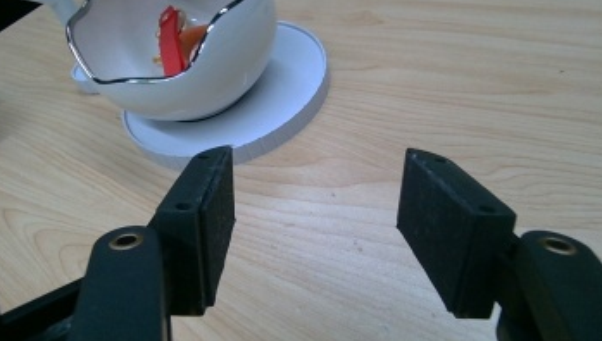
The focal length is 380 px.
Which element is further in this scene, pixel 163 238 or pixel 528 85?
pixel 528 85

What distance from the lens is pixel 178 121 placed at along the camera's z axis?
27.5cm

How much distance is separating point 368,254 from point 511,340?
0.424 ft

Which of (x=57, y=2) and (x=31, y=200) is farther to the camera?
(x=57, y=2)

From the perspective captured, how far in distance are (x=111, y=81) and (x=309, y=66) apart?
140 mm

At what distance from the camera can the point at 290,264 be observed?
201 millimetres

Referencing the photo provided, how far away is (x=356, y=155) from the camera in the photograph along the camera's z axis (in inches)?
9.46

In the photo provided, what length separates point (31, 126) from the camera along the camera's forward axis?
1.085 ft

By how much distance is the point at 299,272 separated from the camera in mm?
197

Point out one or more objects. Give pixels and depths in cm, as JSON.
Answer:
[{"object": "bowl", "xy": [181, 52], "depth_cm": 26.7}]

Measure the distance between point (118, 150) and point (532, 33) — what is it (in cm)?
32.8

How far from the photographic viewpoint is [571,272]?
2.46 inches

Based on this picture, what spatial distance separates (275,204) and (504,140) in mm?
143

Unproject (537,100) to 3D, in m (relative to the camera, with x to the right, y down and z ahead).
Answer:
(0.151, -0.045, 0.243)

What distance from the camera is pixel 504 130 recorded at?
0.232 m

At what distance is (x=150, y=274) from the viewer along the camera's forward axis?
0.059 meters

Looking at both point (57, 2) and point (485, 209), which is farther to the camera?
point (57, 2)

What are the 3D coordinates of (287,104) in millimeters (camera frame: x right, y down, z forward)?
(-10, -47, 263)
